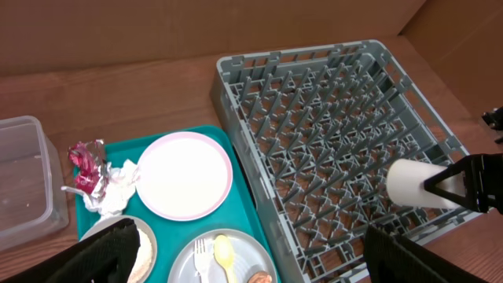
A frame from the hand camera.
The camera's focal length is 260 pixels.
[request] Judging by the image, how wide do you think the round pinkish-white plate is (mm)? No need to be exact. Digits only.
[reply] 176
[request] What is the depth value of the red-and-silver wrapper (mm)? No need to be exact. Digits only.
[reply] 445
